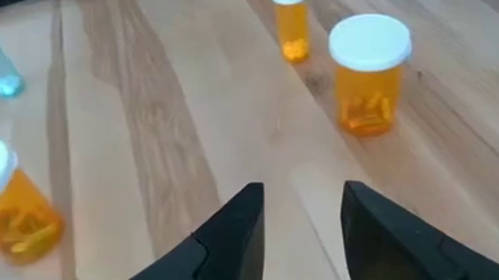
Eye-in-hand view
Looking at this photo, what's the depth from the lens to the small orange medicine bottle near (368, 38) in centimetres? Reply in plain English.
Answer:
Close to 24.1 centimeters.
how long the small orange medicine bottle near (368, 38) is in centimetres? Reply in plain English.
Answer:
Approximately 7.5 centimeters.
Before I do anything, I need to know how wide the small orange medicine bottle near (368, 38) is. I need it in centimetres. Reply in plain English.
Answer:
Somewhere near 3.7 centimeters.
